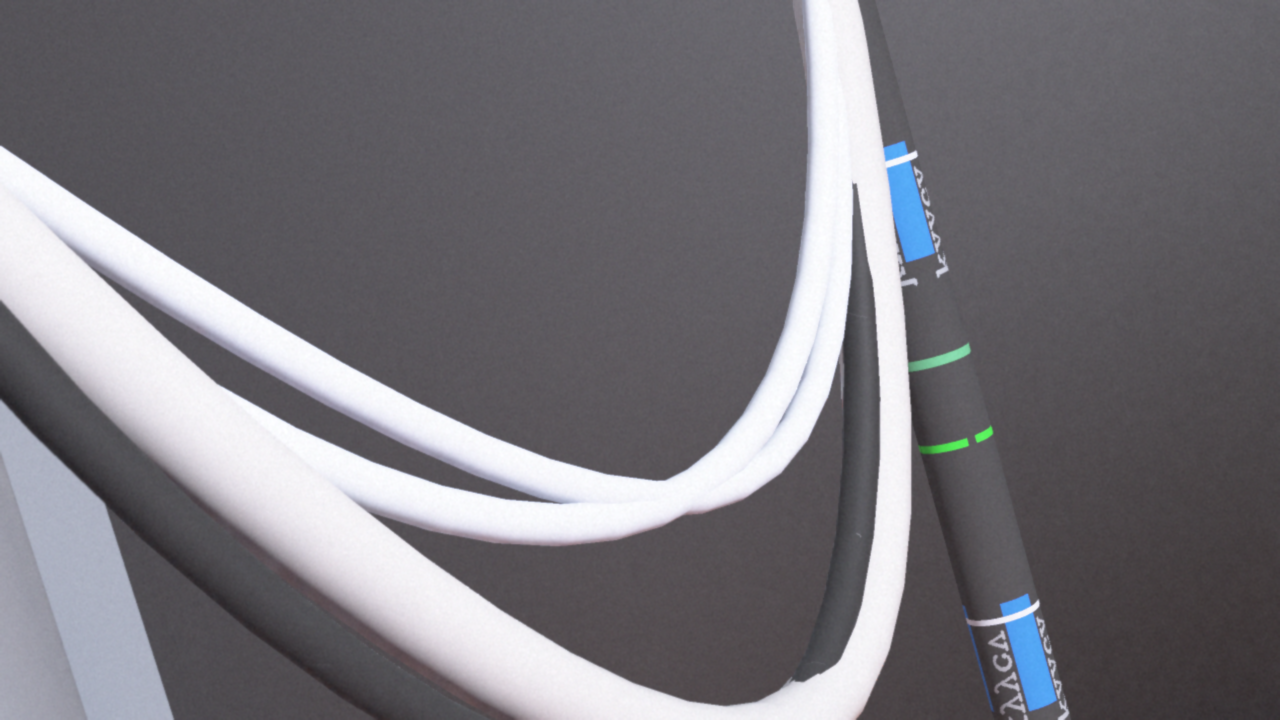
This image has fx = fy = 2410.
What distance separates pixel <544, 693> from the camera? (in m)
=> 0.332 meters
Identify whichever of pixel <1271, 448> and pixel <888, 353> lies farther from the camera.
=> Pixel <1271, 448>
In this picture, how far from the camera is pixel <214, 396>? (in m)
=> 0.279 meters
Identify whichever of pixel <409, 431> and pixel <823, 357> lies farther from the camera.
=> Pixel <823, 357>
